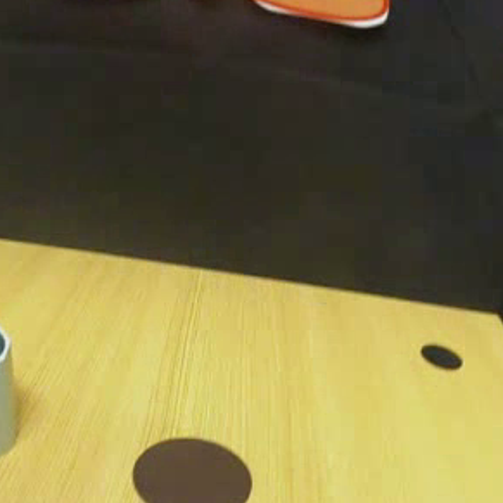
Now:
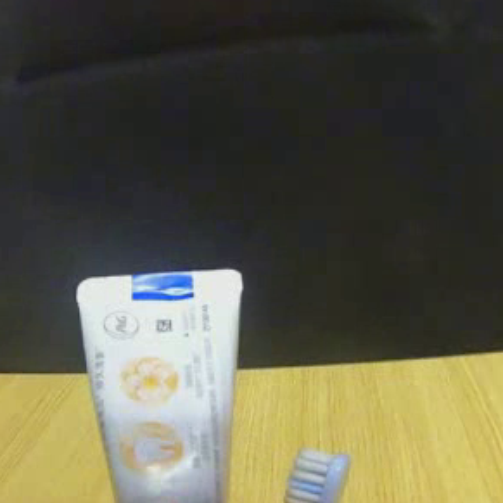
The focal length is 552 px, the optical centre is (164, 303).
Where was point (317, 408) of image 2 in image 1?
[88, 278]
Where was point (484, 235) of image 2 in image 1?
[210, 187]
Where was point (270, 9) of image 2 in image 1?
[107, 29]
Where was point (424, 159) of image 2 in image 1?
[177, 133]
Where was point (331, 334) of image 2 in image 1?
[104, 231]
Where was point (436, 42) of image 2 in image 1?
[203, 64]
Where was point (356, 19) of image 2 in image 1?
[156, 44]
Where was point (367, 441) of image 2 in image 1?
[108, 302]
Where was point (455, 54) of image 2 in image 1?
[213, 73]
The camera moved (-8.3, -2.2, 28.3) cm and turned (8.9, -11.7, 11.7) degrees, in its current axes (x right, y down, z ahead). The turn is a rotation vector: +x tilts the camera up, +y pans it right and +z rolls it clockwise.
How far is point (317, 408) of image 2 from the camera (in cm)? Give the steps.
Match in image 1: (88, 278)
Lens distortion: too large to triangulate
Depth ≈ 41.2 cm
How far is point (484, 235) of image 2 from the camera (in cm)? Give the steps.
Match in image 1: (210, 187)
Lens distortion: too large to triangulate
Depth ≈ 37.9 cm
